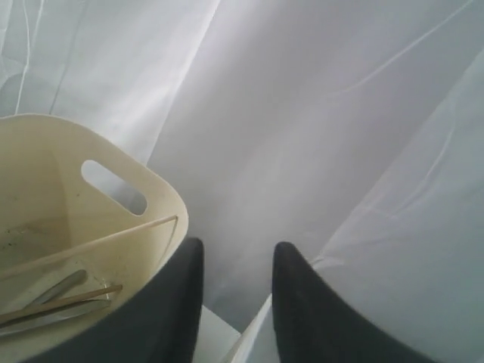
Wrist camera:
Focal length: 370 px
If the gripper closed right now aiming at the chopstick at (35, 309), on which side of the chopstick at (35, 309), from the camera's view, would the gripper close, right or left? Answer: Right
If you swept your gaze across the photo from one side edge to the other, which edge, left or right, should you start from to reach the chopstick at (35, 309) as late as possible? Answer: Right
